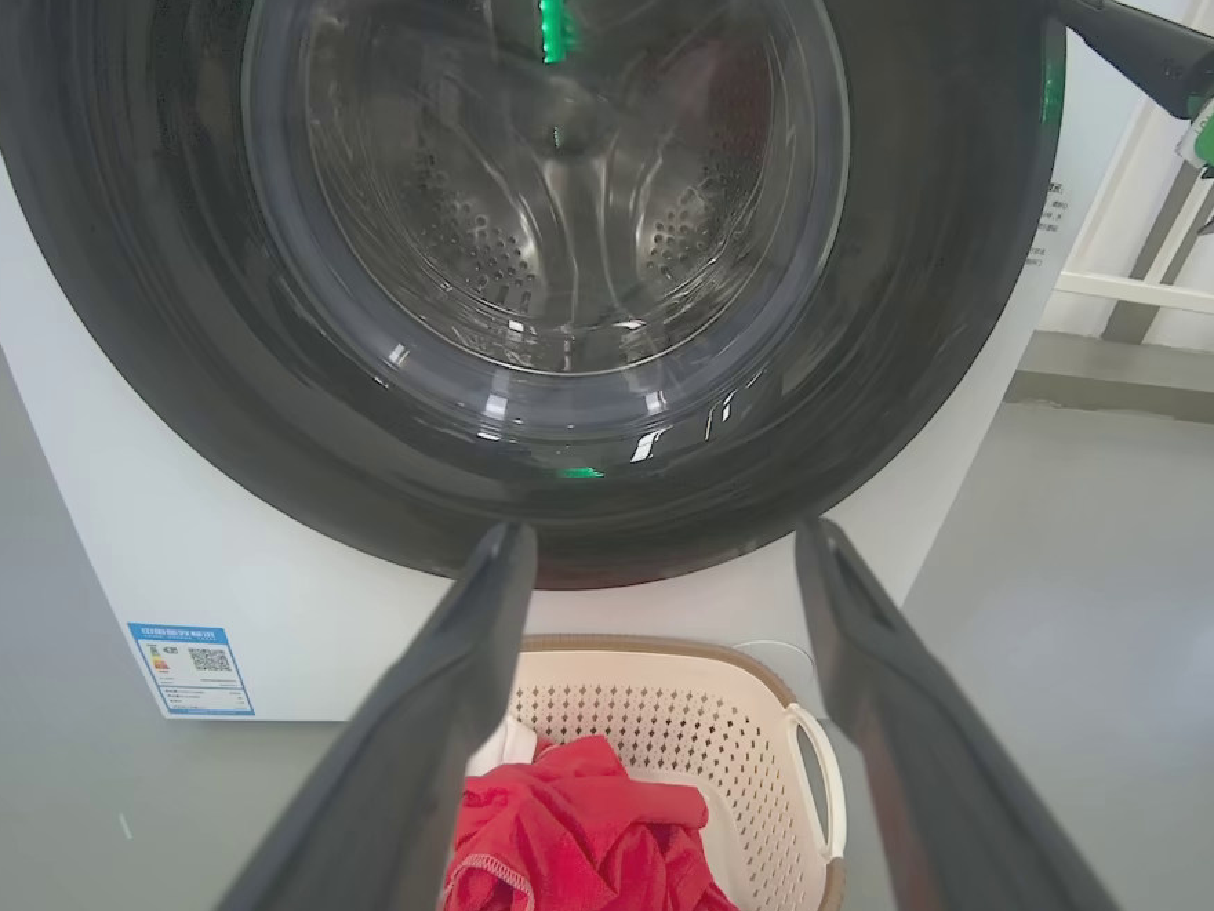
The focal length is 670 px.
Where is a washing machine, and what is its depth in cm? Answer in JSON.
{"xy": [556, 239], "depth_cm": 38.7}
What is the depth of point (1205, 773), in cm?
62.9
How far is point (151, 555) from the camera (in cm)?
42.1
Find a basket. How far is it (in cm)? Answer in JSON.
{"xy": [697, 715], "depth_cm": 52.7}
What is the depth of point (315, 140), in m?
0.329
